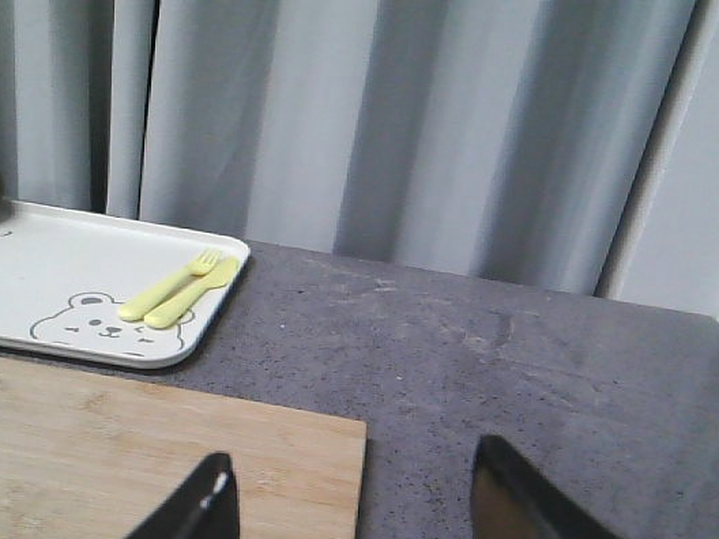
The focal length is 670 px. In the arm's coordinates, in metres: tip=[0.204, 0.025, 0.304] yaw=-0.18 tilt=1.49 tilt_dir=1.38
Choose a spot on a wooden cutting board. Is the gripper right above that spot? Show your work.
Wooden cutting board: at (44, 462)
Spot straight below the gripper: below the image
Gap right in the image ~ -0.155 m
Gap up in the image ~ 0.209 m
Image right, in the arm's axes = (cos(yaw), sin(yaw)) = (cos(-0.18), sin(-0.18)) = (0.984, -0.179)
Image up, in the arm's axes = (-sin(yaw), cos(yaw)) = (0.179, 0.984)
Move = gap right * image right + gap up * image up = -0.155 * (0.984, -0.179) + 0.209 * (0.179, 0.984) = (-0.115, 0.233) m
Goal = tip + move = (0.204, 0.025) + (-0.115, 0.233) = (0.089, 0.258) m
Length of the move = sqrt((-0.115)**2 + 0.233**2) = 0.260 m
Lined up (within 0.02 m)? 0.260 >= 0.02, so no
